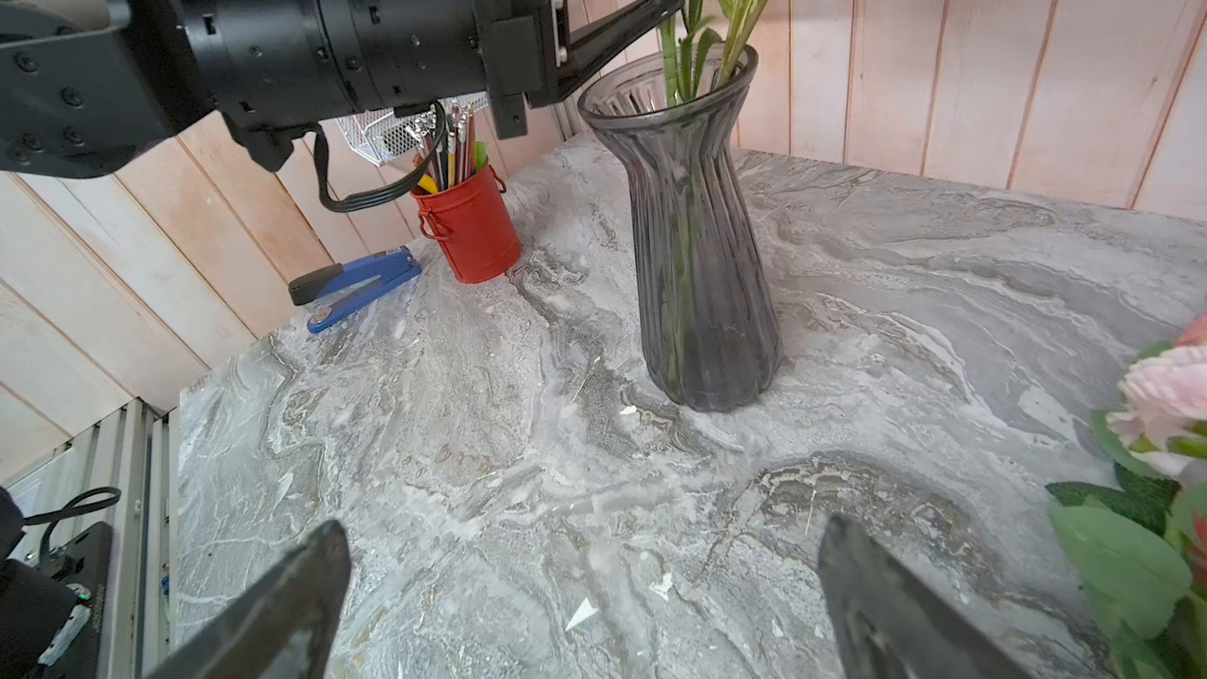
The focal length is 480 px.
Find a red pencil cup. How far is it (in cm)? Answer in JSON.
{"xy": [465, 218], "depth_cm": 54.2}
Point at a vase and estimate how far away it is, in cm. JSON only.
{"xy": [708, 322], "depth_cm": 28.6}
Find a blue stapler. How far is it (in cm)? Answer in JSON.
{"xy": [389, 269], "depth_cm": 62.8}
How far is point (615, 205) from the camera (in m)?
0.623
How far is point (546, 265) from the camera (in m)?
0.567
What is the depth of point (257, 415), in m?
0.513
